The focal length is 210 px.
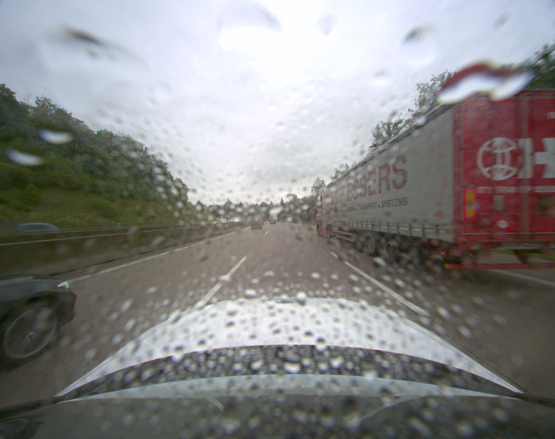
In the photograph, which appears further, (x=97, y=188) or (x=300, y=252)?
(x=97, y=188)

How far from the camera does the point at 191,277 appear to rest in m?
5.63

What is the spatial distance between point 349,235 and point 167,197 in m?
80.2

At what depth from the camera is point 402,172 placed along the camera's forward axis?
19.3 ft

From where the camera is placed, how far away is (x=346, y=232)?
42.8 ft

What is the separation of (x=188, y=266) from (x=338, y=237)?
999 cm

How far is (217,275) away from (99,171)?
81.0 metres

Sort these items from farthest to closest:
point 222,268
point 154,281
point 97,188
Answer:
point 97,188 > point 222,268 > point 154,281

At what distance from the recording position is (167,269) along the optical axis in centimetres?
654

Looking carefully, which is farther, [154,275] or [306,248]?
[306,248]

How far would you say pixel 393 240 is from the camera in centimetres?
669

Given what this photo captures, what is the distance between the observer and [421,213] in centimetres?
515

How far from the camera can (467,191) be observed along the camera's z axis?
12.1 ft

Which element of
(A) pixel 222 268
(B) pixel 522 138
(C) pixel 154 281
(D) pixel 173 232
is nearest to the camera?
(B) pixel 522 138

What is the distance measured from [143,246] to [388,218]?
10611 mm

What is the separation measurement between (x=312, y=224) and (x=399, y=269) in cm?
4589

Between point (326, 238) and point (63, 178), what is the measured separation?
48.4 m

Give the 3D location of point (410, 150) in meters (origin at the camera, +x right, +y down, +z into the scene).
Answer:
(3.46, -1.80, 5.59)

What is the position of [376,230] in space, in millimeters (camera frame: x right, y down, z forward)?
(3464, 424, 7580)

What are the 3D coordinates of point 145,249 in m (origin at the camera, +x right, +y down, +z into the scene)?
(-6.52, 1.49, 9.98)

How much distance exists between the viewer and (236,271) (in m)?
6.25

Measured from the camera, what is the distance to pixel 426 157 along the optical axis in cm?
491

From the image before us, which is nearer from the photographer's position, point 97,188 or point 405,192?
point 405,192
